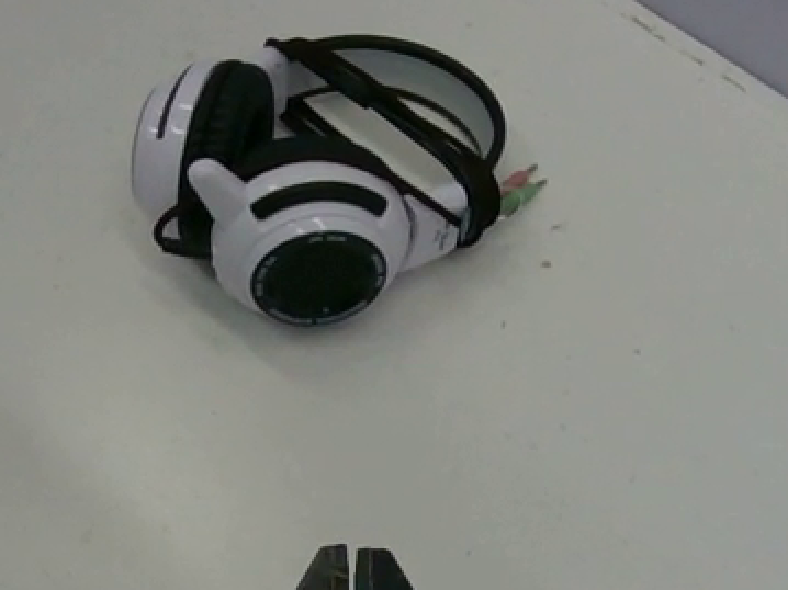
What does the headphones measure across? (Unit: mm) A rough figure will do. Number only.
181
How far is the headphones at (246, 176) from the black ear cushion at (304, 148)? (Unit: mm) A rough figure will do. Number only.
29
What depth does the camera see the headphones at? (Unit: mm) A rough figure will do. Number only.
388
